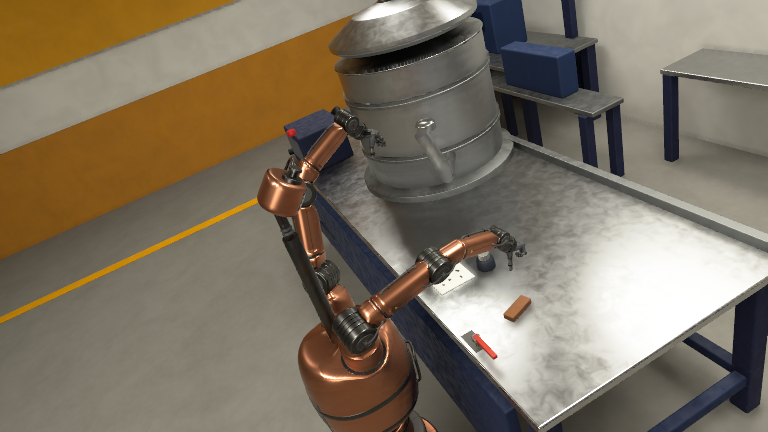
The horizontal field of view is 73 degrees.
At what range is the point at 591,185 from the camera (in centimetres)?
270.1

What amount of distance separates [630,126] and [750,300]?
3.20 m

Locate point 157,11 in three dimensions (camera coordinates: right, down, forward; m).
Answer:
(-2.816, -2.542, 6.483)

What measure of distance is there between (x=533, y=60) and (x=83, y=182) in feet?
19.18

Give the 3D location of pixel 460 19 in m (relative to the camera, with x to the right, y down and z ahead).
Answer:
(0.396, -1.018, 2.702)

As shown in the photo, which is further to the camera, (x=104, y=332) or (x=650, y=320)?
(x=104, y=332)

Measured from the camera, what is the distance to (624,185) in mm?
2533

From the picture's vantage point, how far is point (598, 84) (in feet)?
16.60

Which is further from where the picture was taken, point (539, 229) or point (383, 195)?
point (383, 195)

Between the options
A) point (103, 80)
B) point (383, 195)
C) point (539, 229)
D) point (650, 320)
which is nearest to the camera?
point (650, 320)

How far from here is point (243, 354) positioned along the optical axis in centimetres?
376.7

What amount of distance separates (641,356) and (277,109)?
6.57 meters

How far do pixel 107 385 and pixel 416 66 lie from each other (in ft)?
10.77

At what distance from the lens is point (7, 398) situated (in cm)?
416.1

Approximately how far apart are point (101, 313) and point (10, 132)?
10.200 ft

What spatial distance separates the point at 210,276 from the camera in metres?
4.84

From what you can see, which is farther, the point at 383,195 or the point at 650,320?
the point at 383,195

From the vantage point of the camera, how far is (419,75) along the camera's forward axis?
272.5 cm

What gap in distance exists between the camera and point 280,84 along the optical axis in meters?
7.42

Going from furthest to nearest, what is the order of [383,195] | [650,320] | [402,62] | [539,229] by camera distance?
[383,195], [402,62], [539,229], [650,320]

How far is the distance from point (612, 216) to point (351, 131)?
1358 millimetres

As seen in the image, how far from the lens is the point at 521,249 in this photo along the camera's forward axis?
1.99 metres

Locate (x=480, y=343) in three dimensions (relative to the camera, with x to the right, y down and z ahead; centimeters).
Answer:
(36.1, 47.7, 195.0)
